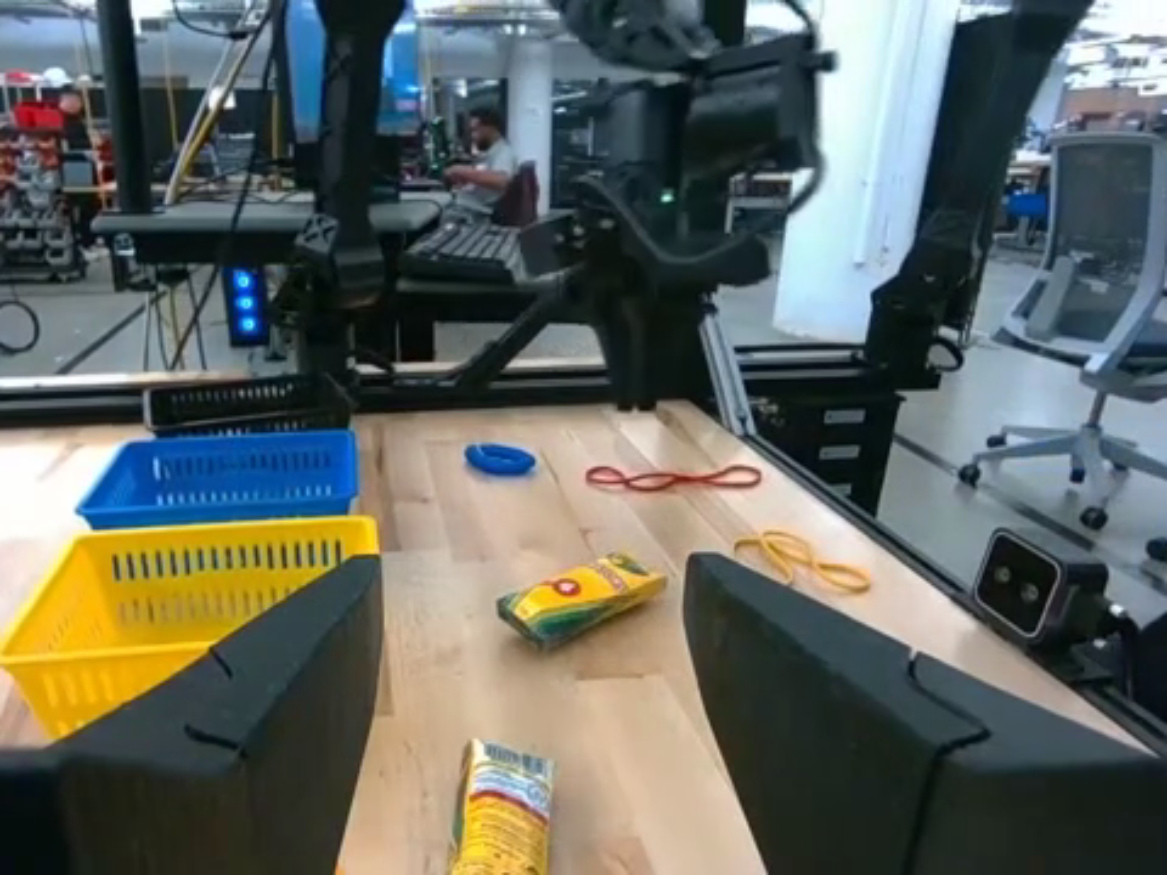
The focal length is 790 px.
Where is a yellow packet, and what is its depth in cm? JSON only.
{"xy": [506, 778], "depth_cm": 28.5}
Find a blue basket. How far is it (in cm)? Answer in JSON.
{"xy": [178, 482], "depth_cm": 53.1}
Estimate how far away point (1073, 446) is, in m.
2.563
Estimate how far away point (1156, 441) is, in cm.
257.8
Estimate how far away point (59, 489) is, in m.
0.591
